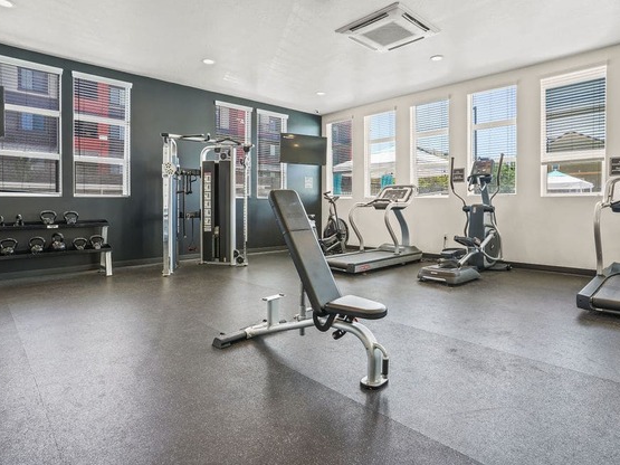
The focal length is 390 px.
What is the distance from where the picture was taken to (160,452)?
5.46 feet

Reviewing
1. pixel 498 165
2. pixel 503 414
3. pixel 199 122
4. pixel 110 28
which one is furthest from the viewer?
pixel 199 122

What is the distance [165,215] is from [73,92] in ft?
7.73

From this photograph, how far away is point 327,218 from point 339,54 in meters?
4.32

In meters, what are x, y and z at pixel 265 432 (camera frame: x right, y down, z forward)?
(-0.20, 0.92, 1.80)

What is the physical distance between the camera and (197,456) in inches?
64.2

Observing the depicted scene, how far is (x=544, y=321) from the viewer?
11.4 feet

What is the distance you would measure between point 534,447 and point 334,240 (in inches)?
242

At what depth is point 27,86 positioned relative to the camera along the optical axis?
221 inches

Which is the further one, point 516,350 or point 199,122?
point 199,122

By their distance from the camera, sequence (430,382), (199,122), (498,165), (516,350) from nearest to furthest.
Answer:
(430,382)
(516,350)
(498,165)
(199,122)

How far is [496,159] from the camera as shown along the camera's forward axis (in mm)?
6579

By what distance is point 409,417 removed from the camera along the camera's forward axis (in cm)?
191

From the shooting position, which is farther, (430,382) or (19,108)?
(19,108)

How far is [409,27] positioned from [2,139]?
5566 millimetres

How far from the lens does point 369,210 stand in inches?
337

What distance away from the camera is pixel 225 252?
6.79m

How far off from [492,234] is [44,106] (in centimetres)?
686

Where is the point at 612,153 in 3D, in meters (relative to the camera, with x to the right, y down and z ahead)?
(4.21, -1.09, 5.33)

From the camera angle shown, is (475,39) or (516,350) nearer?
(516,350)

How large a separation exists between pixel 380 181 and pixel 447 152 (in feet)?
5.40

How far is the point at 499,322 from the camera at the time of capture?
11.4ft

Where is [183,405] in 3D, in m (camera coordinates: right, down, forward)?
(-0.66, 0.91, 2.06)
